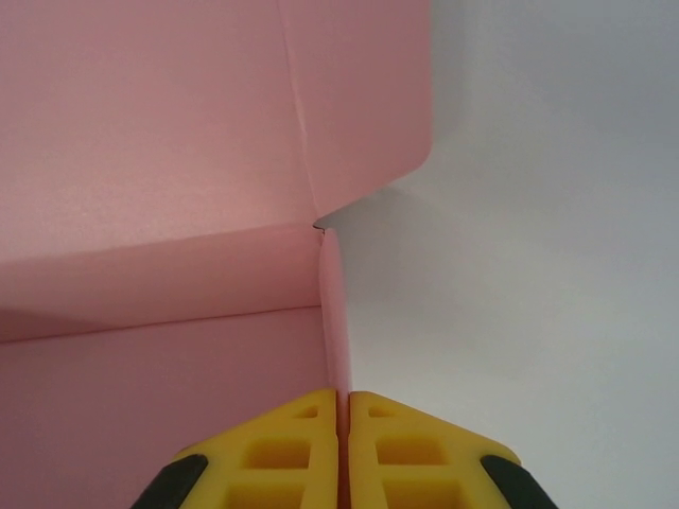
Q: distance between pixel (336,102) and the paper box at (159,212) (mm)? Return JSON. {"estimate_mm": 66}
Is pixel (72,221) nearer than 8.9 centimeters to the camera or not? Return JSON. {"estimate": false}
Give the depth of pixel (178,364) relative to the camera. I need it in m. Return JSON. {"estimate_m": 0.150}
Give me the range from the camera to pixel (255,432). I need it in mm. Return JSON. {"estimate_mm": 72}
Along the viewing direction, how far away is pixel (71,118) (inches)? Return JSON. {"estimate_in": 4.8}
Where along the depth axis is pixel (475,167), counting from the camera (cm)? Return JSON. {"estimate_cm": 13.2}
